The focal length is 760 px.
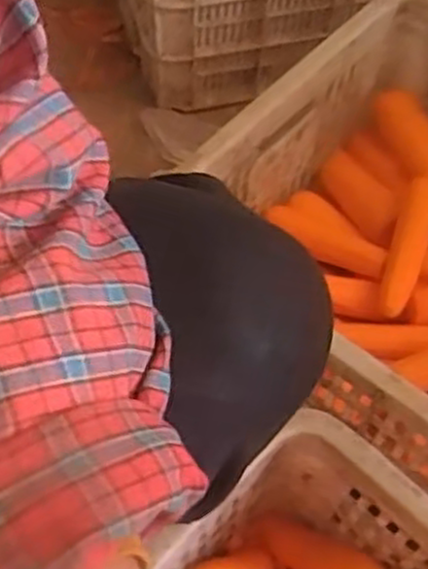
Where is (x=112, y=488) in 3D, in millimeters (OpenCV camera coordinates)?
(-27, 54, 199)

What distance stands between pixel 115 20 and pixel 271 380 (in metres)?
0.790

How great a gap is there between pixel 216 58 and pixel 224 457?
2.052 ft

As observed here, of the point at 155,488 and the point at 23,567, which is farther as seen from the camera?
the point at 155,488

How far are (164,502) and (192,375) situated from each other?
8.2 centimetres

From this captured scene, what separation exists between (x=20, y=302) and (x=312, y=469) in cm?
33.7

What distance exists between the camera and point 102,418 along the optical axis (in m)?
0.214

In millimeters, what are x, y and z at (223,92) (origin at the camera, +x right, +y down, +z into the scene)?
(11, -219, 891)

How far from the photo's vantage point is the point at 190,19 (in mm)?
796

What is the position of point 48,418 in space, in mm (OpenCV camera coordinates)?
(-45, 36, 205)

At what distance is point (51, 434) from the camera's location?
0.204 metres

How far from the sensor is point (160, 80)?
86.9cm

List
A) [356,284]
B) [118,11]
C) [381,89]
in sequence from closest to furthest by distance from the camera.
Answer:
1. [356,284]
2. [381,89]
3. [118,11]

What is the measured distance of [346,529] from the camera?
21.44 inches

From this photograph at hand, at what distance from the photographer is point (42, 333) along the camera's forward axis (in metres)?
0.220

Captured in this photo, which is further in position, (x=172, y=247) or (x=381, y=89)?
(x=381, y=89)

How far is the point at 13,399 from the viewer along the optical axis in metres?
0.205

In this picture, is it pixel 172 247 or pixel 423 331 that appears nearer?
pixel 172 247

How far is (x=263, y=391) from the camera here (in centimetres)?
29.6

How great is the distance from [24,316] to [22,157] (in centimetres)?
5.0

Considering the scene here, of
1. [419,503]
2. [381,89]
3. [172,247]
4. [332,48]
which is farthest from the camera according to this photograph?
[381,89]

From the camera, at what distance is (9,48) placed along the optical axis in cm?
25.2
